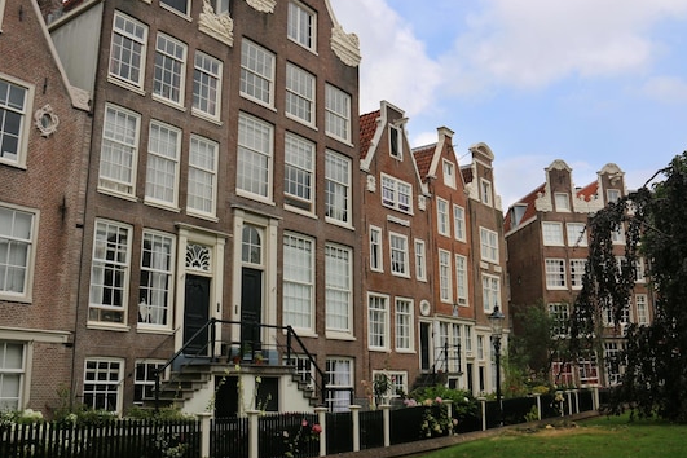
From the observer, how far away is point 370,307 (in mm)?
30080

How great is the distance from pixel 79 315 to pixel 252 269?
6626 millimetres

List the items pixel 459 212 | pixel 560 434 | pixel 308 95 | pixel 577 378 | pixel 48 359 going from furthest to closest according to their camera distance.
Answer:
pixel 577 378 > pixel 459 212 > pixel 308 95 > pixel 560 434 > pixel 48 359

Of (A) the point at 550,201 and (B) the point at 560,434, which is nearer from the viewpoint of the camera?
(B) the point at 560,434

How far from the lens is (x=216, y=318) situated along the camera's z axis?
2078 cm

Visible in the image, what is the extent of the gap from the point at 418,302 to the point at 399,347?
9.19ft

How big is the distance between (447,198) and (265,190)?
15356 millimetres

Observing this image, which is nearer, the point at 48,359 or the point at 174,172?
the point at 48,359

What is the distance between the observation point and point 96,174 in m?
19.0

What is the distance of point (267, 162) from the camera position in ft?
81.1

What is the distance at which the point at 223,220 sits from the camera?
22.3 m

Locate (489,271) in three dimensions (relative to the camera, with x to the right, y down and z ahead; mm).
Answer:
(8268, 2378, 40463)

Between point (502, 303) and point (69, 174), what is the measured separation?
1121 inches

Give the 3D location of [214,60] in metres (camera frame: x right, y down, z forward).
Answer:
(-4.22, -5.51, 23.11)

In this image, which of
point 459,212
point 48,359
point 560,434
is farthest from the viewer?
point 459,212

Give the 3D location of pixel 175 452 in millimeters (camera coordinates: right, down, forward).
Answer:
(-3172, 4207, 13391)

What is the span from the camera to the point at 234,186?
2294cm

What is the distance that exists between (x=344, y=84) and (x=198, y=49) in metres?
8.19

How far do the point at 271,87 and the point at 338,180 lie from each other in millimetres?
4826

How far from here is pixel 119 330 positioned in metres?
18.7

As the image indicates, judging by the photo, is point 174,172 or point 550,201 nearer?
point 174,172

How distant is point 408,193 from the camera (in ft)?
112

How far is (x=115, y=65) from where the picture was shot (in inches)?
790
